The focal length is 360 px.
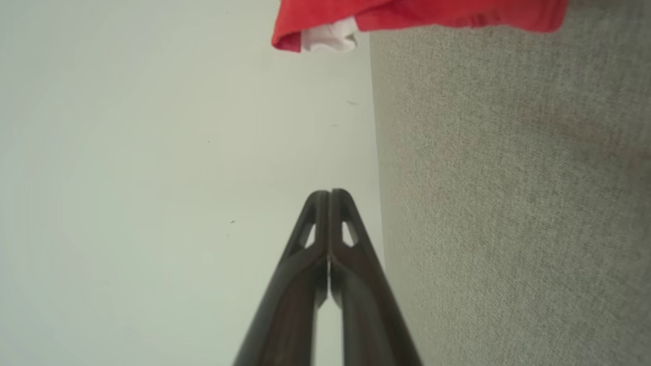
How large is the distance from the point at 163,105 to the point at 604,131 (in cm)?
53.4

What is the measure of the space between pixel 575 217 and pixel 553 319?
0.165ft

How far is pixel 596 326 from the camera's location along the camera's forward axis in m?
0.125

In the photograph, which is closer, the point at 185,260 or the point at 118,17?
the point at 118,17

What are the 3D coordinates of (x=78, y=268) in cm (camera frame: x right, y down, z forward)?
(-42.3, 14.7, 63.4)

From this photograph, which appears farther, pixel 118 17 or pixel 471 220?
pixel 118 17

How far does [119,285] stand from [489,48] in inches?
28.30

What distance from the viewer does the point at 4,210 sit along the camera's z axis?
0.565 m

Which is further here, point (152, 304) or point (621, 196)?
point (152, 304)

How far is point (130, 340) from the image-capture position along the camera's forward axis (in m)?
0.732

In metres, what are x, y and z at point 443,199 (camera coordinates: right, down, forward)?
(0.075, 0.010, 0.229)

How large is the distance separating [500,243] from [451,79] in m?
0.088

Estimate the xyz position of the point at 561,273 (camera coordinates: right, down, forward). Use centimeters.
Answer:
(9.2, 3.5, 13.7)

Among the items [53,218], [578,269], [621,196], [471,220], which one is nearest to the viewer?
[621,196]

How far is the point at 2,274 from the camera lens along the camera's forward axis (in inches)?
24.14

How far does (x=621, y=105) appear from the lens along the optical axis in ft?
0.318

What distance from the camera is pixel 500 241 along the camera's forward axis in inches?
6.81

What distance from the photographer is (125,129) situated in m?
0.533

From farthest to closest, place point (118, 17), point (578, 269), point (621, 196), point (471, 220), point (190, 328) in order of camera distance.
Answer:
point (190, 328) > point (118, 17) > point (471, 220) > point (578, 269) > point (621, 196)

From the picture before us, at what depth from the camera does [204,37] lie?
48.3 centimetres

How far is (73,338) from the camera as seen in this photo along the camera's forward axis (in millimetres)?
704

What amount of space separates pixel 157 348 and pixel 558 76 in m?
0.844

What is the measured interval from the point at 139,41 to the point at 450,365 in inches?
20.32
